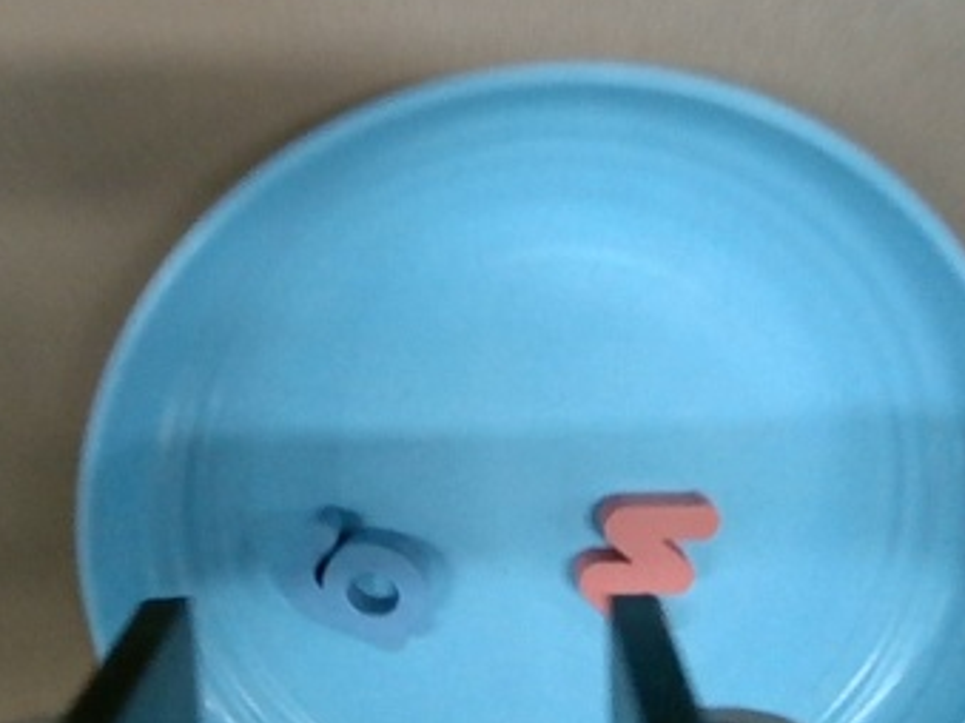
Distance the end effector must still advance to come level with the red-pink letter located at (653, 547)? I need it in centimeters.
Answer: 7.2
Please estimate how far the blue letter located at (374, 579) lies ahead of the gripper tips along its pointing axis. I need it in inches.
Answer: 3.1
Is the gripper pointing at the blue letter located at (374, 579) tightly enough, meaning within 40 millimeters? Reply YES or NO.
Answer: YES
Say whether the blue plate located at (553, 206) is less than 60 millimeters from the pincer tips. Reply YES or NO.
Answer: NO
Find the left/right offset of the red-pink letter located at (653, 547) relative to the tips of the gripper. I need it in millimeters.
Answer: 50 right
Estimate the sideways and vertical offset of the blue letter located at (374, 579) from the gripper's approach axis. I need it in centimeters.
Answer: 1.0 left and 2.5 down
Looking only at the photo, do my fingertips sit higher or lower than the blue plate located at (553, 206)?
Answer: lower
